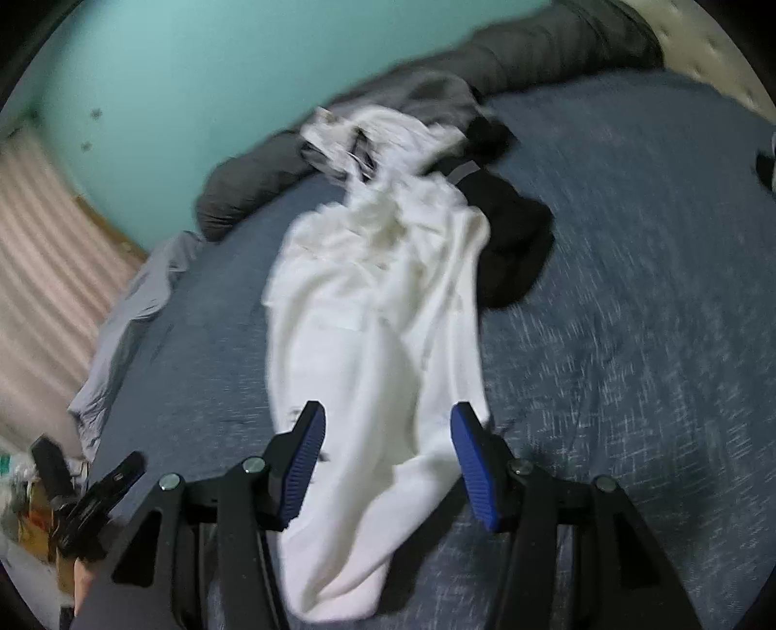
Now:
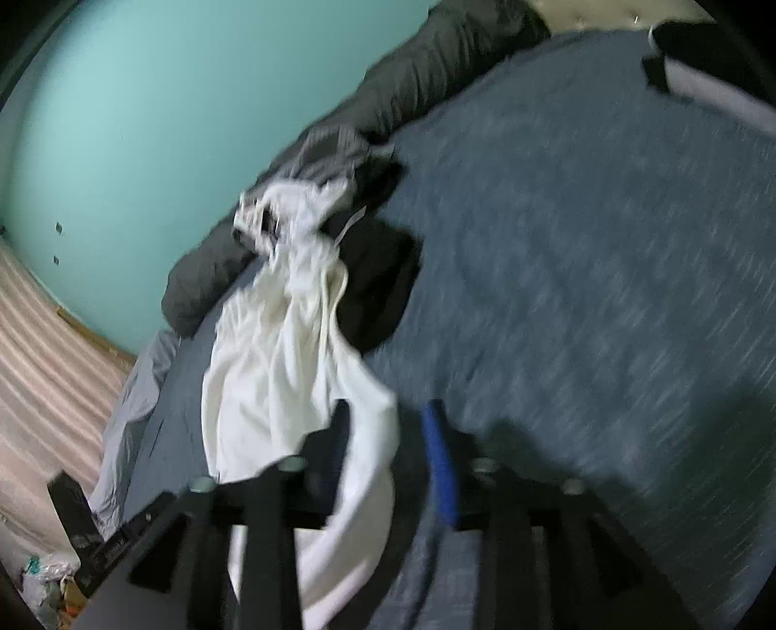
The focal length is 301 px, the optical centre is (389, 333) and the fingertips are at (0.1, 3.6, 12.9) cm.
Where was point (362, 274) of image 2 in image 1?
[503, 229]
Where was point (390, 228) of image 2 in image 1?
[519, 193]
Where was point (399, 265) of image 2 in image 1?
[535, 234]
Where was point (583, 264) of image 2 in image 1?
[696, 300]
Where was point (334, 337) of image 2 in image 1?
[464, 283]
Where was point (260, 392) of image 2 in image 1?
[365, 318]
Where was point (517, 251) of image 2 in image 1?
[647, 266]
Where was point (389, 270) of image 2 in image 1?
[531, 236]
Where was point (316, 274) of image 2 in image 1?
[445, 213]
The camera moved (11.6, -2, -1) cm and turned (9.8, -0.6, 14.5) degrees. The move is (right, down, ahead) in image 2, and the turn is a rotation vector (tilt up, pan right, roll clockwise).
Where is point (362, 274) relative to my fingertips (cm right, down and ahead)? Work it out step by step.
Same point in image 1: (503, 229)
Lens distortion: small
With the camera's turn undone = (503, 229) rotated by (-9.8, 0.6, -14.5) degrees = (479, 259)
Shift in x = 479 − 362 = 117 px
Pixels from centre = 479 − 389 = 90 px
Depth = (focal length × move right − pixels from centre × move ahead) / shift = (301 × 11.6 − 90 × (-1)) / 117 = (3491.6 − (-90)) / 117 = 3581.6 / 117 = 30.6 cm
Right of the camera = (x − centre x) × depth / focal length = (362 − 389) × 30.6 / 301 = -2.7 cm
Down from the camera = (y − centre y) × depth / focal length = (274 − 333) × 30.6 / 301 = -6.0 cm
From the fingertips = (right, down, depth) − fingertips = (-2.7, -6.0, 30.6) − (0.1, 3.6, 12.9) = (-2.8, -9.6, 17.7) cm
Would the fingertips close on that exact spot? no
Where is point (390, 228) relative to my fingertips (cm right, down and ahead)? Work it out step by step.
Same point in image 1: (519, 193)
Lens distortion: too large to triangulate
Estimated depth ≈ 33.2 cm
Right of the camera ≈ 0.2 cm
Down from the camera ≈ -12.2 cm
From the fingertips = (right, down, depth) − fingertips = (0.2, -12.2, 33.2) − (0.1, 3.6, 12.9) = (0.1, -15.8, 20.3) cm
Would the fingertips close on that exact spot? no
